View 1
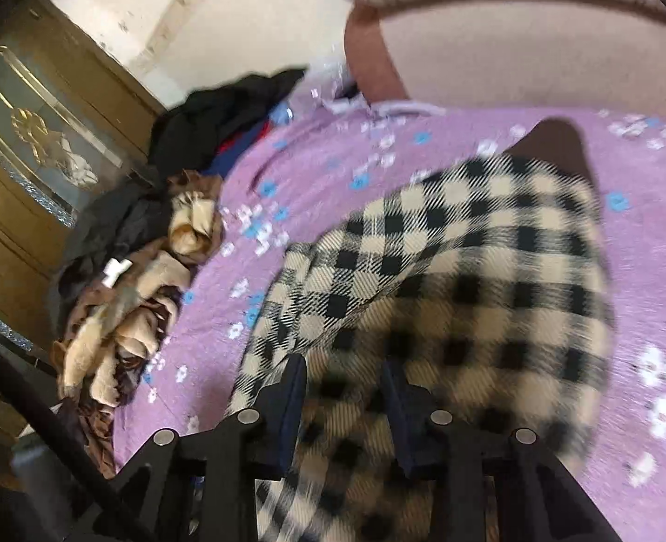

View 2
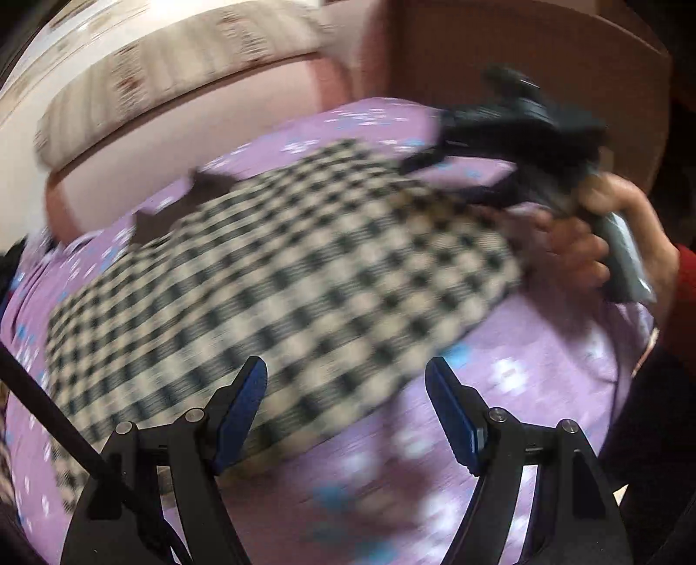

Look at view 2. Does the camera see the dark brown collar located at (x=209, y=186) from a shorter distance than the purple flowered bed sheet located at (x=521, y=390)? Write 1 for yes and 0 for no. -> 0
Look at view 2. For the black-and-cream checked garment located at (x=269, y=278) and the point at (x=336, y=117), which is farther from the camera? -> the point at (x=336, y=117)
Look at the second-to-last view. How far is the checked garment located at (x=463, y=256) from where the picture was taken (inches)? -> about 4.7 inches
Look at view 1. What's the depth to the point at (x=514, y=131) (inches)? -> about 9.9 inches
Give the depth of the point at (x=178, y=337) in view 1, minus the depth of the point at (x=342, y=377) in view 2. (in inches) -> 8.6 inches
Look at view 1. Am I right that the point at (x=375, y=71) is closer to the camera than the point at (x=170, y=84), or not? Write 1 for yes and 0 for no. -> 1
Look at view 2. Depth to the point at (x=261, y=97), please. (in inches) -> about 18.1 inches
